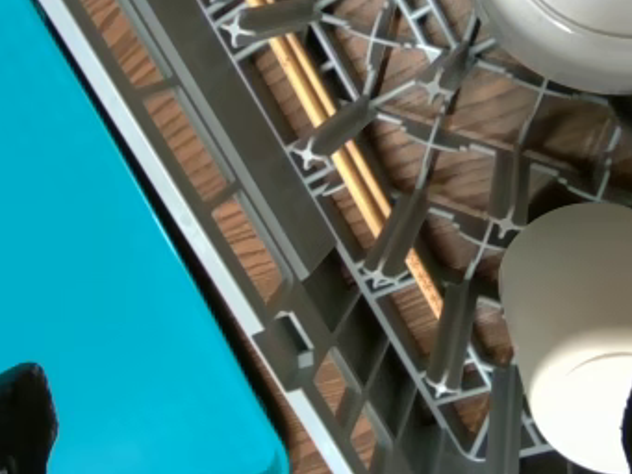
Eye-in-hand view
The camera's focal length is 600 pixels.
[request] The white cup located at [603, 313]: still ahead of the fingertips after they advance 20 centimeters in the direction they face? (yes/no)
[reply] No
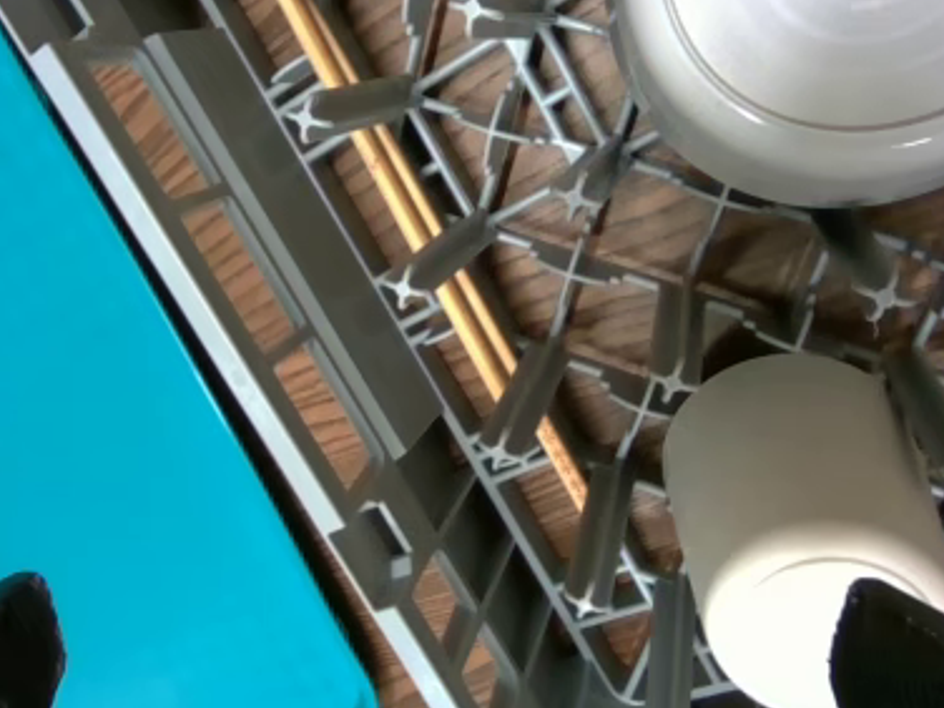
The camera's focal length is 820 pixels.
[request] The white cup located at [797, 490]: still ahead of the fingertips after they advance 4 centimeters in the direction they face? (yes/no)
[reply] Yes
